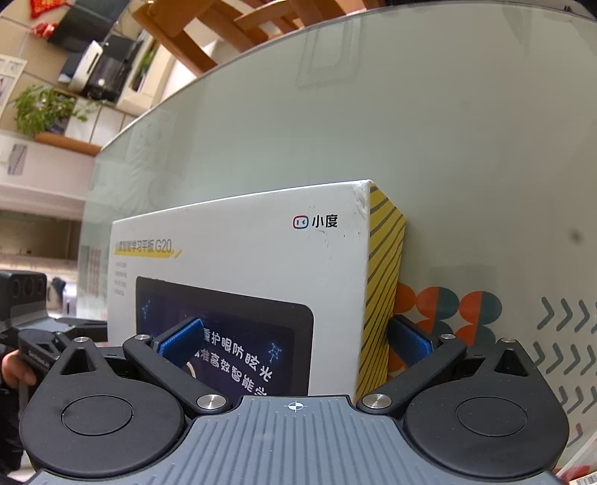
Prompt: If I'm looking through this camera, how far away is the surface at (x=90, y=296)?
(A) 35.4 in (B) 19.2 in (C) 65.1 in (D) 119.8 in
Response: (B) 19.2 in

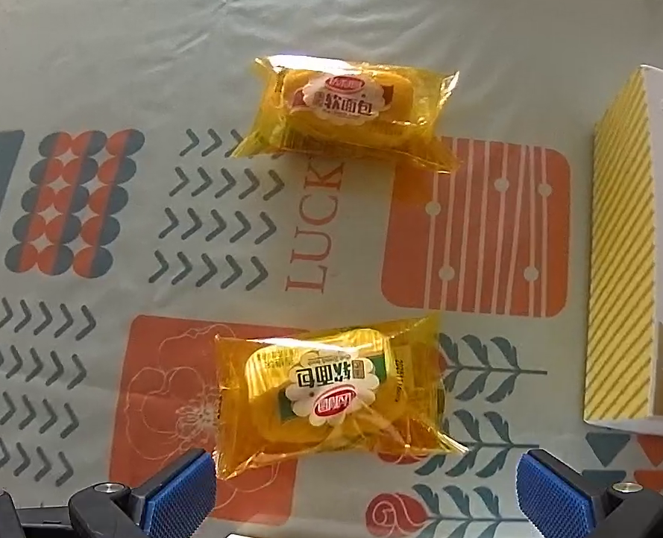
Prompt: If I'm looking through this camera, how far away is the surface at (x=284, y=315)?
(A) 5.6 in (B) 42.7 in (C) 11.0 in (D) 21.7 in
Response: (C) 11.0 in

